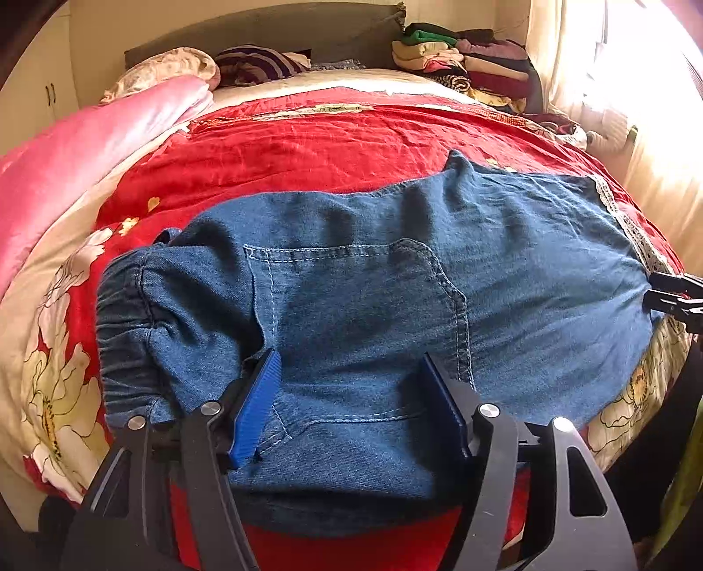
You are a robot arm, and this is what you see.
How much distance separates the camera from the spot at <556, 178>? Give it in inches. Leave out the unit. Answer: 9
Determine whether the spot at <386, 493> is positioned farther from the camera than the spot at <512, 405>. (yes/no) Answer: no
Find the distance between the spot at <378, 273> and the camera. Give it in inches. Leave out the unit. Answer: 5
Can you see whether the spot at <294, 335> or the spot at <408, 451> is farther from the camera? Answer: spot at <294, 335>
